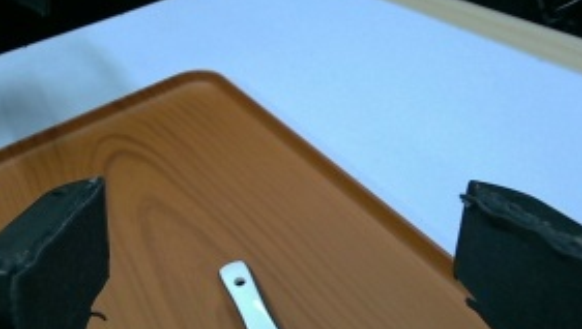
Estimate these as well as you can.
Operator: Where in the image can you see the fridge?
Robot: There isn't a fridge in this view.
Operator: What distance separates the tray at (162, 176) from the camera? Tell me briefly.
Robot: The camera is 332 mm from the tray at (162, 176).
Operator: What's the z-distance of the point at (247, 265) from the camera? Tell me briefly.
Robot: 267 mm from the camera.
